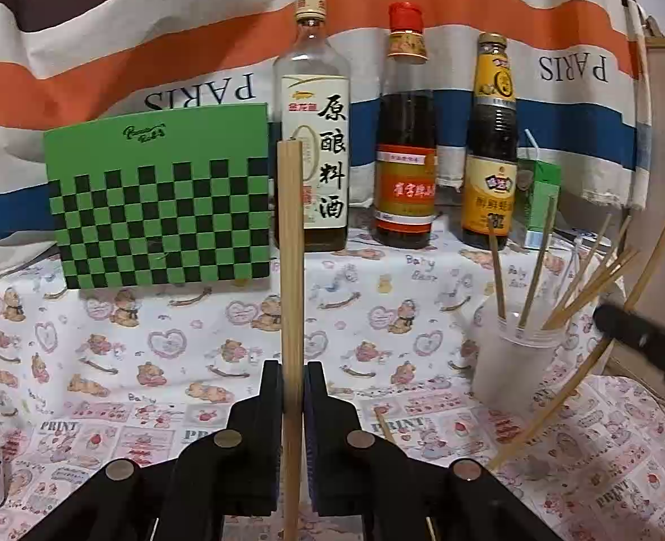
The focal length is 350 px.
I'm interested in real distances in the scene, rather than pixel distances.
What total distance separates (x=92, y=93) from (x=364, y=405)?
0.409m

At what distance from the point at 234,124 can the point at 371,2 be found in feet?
0.705

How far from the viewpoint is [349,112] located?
0.958ft

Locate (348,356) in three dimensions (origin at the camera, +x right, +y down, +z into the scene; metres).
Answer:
(0.017, 0.086, 0.343)

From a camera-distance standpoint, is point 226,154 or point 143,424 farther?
point 143,424

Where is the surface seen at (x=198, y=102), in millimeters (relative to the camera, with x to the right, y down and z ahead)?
(-140, -186, 329)

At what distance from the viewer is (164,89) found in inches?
12.04

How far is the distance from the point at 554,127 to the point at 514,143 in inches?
5.15

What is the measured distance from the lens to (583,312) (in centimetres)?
40.3

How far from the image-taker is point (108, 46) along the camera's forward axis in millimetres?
216

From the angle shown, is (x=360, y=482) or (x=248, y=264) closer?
(x=360, y=482)

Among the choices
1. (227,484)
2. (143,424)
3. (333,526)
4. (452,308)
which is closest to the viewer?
(227,484)

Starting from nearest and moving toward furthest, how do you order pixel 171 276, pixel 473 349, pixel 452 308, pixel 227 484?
pixel 227 484, pixel 171 276, pixel 452 308, pixel 473 349

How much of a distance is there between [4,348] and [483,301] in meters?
0.533

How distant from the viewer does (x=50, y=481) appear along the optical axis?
18.2 centimetres

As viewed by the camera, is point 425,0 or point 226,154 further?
point 425,0

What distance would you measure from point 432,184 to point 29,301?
16.30 inches

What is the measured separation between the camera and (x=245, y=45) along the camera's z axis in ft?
1.043

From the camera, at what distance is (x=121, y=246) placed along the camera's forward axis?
22.7cm

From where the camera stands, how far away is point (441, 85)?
33.3cm

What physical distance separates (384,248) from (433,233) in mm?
103

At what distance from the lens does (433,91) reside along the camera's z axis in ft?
1.110

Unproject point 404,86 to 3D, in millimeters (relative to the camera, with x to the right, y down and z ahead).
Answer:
(76, -179, 304)
